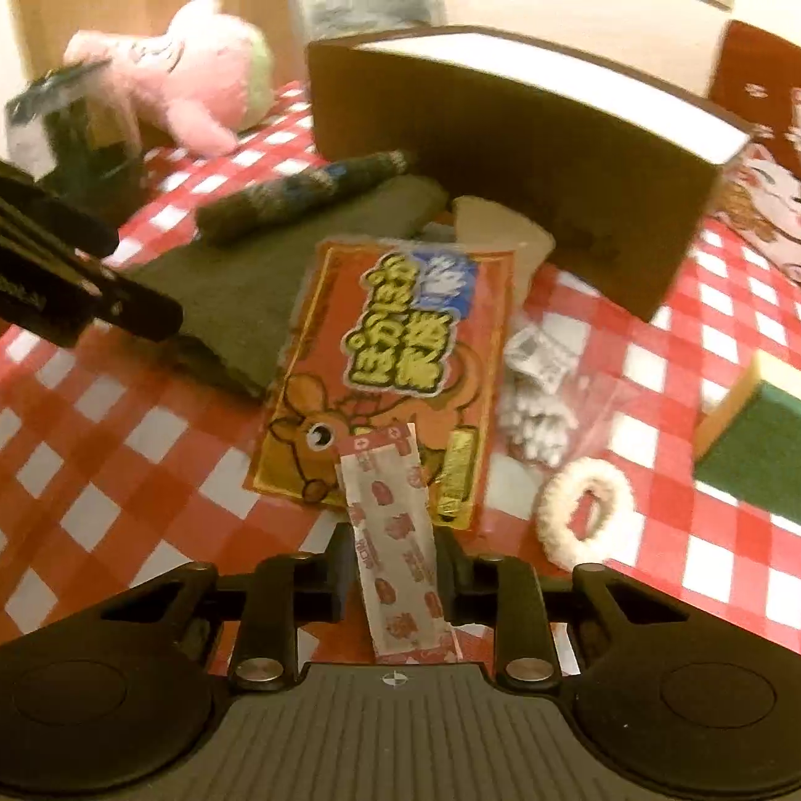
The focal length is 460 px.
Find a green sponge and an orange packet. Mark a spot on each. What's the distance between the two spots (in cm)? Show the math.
Green sponge: at (783, 443), depth ≈ 15.8 cm
Orange packet: at (400, 337), depth ≈ 21.1 cm
Offset in the image plane ≈ 18.5 cm
Depth offset = 21.1 - 15.8 = 5.3 cm
Total distance = √(offset in the image plane² + depth offset²) = √(18.5² + 5.3²) = 19.2 cm
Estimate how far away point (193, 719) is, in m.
0.044
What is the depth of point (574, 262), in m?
0.276
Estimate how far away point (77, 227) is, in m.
0.178
